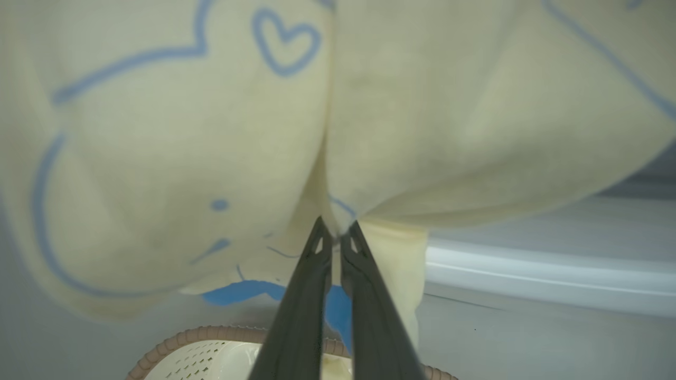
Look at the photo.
1. What depth does the camera see point [537, 363] at?
356 millimetres
